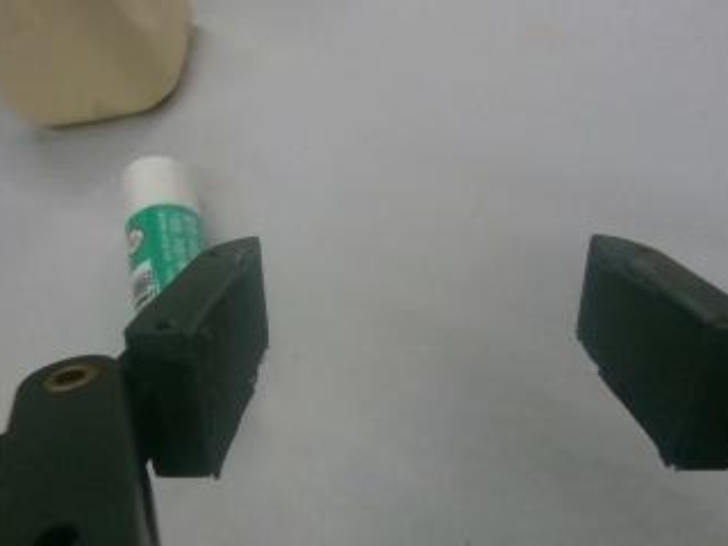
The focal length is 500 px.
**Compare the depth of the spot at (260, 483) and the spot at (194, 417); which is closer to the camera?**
The spot at (194, 417) sits closer.

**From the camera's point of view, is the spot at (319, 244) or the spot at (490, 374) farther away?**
The spot at (319, 244) sits farther back.

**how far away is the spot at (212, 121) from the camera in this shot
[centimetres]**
Approximately 22cm.

